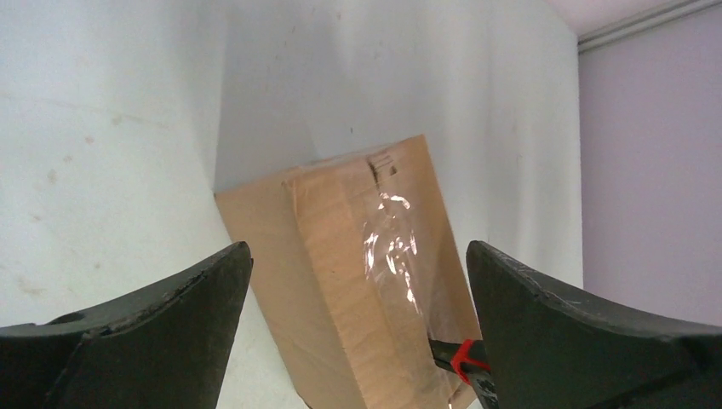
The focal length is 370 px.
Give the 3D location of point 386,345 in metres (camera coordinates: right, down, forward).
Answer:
(0.012, 0.073, 0.190)

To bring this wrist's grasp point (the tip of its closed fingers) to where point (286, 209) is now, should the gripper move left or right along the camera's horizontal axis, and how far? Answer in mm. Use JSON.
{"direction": "left", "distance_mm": 32}

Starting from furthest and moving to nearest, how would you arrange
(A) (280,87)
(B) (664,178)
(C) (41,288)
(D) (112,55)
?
(B) (664,178), (A) (280,87), (D) (112,55), (C) (41,288)

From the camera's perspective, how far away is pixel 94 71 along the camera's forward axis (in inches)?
8.54

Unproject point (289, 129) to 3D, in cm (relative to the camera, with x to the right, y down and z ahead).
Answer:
(-6.0, -6.2, 30.0)

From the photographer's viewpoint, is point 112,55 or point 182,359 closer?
point 182,359

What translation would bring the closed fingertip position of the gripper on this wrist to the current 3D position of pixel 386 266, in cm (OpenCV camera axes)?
(1.5, 1.4, 4.3)

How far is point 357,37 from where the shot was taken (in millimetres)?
354

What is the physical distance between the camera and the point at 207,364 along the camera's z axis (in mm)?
107

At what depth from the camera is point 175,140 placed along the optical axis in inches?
9.59

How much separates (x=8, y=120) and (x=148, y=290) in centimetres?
17.8

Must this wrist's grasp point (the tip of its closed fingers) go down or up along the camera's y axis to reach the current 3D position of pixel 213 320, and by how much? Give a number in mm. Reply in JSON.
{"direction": "down", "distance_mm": 18}

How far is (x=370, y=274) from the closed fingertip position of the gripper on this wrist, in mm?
41

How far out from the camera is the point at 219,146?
26.2cm

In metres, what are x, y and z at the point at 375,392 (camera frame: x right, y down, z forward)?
(0.006, 0.096, 0.187)

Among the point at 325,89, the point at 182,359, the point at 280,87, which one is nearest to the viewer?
the point at 182,359

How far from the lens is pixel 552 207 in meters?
0.61

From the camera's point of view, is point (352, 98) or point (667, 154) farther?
point (667, 154)

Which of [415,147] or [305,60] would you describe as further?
[305,60]

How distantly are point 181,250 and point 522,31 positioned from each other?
1.951 feet

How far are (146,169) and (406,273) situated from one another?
6.89 inches

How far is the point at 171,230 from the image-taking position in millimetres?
238

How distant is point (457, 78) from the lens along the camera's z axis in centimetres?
45.9

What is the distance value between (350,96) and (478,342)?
0.795ft

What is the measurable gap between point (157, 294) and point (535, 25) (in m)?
0.71

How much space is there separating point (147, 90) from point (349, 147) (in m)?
0.17

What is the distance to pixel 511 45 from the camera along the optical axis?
1.822 feet
